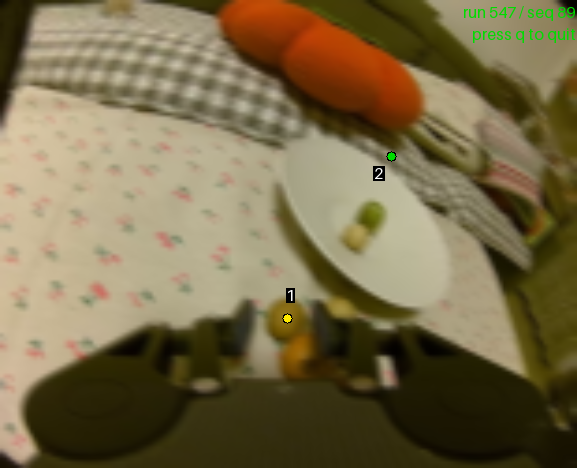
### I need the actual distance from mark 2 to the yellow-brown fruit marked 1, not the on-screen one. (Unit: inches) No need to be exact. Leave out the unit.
12

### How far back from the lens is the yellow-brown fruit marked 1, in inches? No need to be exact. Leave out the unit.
6

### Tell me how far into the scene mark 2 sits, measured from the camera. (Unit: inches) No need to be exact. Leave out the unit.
14

